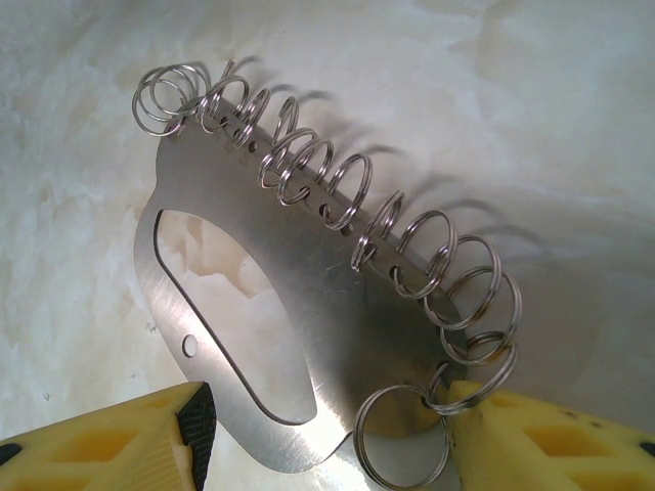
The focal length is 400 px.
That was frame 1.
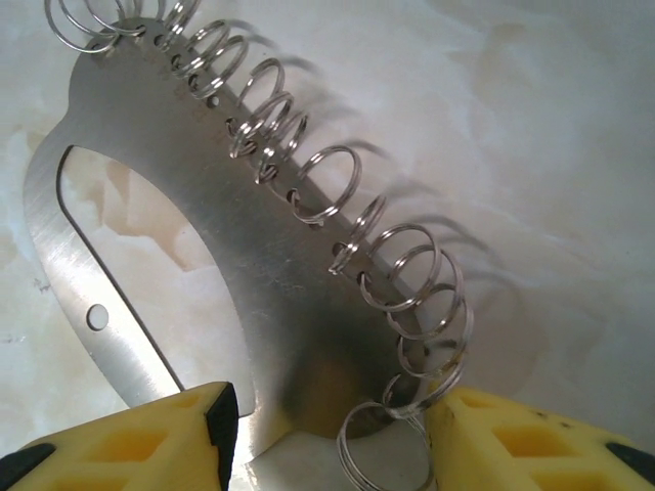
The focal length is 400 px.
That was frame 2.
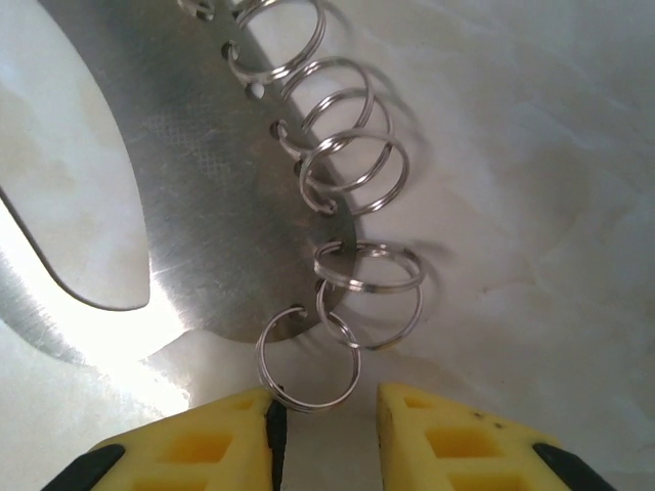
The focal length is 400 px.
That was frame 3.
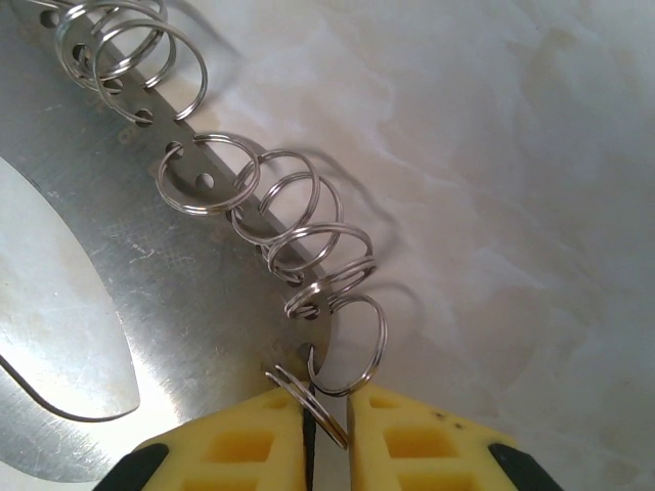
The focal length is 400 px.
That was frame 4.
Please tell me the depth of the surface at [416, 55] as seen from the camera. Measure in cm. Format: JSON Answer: {"estimate_cm": 10.1}
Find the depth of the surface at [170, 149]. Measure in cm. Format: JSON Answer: {"estimate_cm": 9.3}
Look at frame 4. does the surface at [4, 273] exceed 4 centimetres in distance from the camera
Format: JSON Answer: {"estimate": true}
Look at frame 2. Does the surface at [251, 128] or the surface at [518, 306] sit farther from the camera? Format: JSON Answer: {"estimate": "surface at [251, 128]"}
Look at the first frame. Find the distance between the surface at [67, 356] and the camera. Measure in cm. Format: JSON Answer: {"estimate_cm": 18.6}
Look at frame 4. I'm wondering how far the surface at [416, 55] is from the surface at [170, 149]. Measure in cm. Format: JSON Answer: {"estimate_cm": 6.5}
